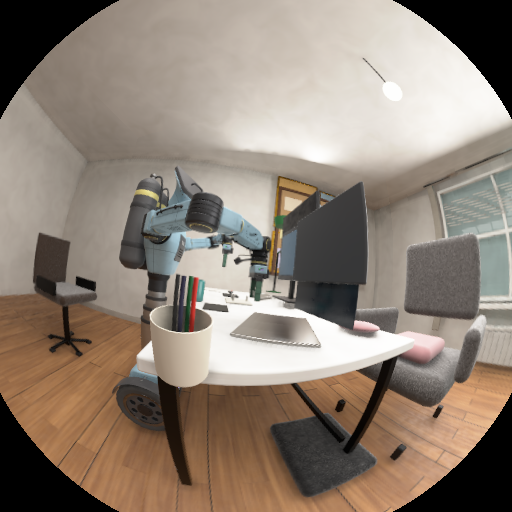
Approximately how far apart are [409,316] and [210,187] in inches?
157.90

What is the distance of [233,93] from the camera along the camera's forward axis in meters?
1.239

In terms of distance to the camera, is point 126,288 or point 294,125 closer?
point 294,125

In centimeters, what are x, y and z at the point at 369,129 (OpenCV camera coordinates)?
(131.7, -146.8, 134.8)

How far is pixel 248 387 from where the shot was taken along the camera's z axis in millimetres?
1155

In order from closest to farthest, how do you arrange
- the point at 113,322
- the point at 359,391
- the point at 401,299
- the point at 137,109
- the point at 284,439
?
the point at 284,439 < the point at 359,391 < the point at 137,109 < the point at 113,322 < the point at 401,299

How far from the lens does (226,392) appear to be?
1.043m

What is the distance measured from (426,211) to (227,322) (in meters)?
3.475

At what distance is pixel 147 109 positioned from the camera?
130.8 centimetres

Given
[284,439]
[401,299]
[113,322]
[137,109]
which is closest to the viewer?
[284,439]

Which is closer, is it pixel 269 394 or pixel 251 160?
pixel 269 394

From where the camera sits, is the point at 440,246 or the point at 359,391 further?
the point at 359,391

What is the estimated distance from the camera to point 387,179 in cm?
211.9

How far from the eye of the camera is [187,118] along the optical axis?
1579 mm

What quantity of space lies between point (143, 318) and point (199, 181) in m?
2.366

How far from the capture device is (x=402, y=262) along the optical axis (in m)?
2.441

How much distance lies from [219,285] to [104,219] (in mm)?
2284

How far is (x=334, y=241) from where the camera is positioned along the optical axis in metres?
0.462

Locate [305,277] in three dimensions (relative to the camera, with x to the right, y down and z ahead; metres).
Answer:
(0.176, 0.077, 0.604)

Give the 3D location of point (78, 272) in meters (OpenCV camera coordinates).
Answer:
(-3.064, 0.285, 1.895)

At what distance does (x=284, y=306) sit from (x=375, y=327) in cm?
78.6

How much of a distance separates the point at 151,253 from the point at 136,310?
2082mm

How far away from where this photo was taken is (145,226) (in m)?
0.554
